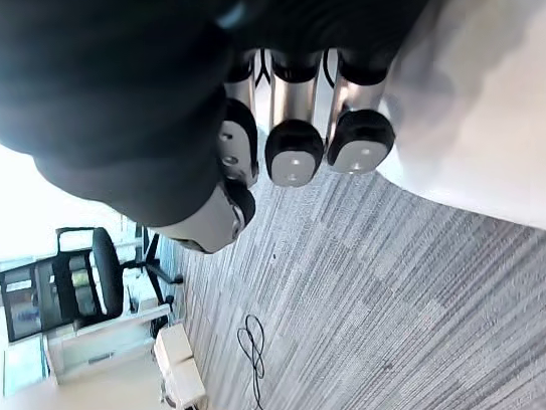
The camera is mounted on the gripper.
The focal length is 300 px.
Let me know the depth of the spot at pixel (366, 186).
0.745 meters
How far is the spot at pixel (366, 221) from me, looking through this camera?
0.760 meters
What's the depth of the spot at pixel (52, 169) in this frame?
0.061 meters
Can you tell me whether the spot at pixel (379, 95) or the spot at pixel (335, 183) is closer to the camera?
The spot at pixel (379, 95)
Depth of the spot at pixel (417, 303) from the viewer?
0.689 meters
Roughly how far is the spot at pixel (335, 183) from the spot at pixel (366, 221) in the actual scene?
0.131 meters
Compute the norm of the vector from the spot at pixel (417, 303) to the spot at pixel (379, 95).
0.713 meters
